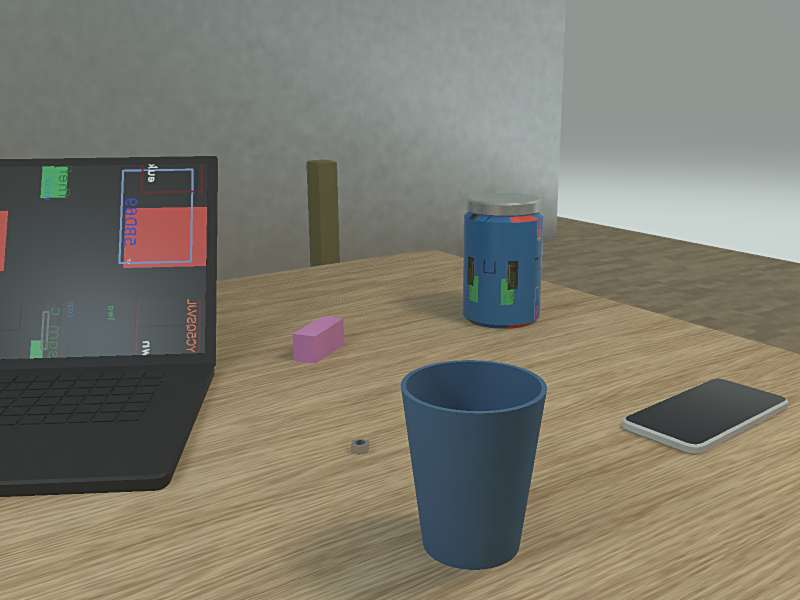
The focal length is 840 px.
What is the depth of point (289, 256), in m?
4.339
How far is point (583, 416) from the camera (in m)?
0.692
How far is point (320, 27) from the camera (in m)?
4.217
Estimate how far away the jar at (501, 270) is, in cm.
92.7
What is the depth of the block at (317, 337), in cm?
84.0
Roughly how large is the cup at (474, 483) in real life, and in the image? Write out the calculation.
Real size ≈ 12.4 cm
Endpoints: (474, 360), (474, 569)
Apparent size = 569 - 360 = 209 px
